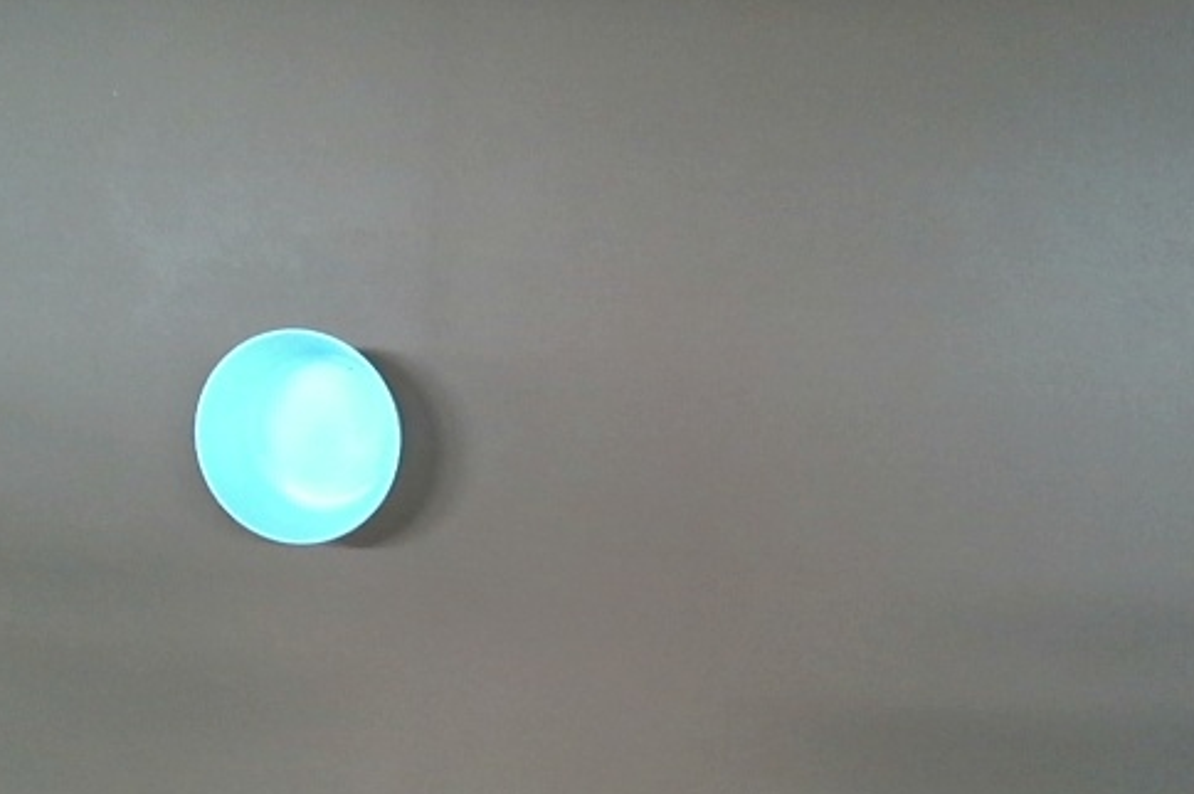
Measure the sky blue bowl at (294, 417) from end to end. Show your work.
Real size ≈ 12.2 cm
Edges: (298, 329), (298, 543)
Apparent size = 543 - 329 = 214 px
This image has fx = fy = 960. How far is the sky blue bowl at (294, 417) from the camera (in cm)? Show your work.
Distance from the camera = focal length * real size / apparent size = 960 * 12.2 / 214 = 54.7 cm
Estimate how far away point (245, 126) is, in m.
0.553
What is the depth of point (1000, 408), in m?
0.512
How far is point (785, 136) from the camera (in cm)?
51.1
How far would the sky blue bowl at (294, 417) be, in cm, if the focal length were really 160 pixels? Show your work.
Distance from the camera = focal length * real size / apparent size = 160 * 12.2 / 214 = 9.1 cm
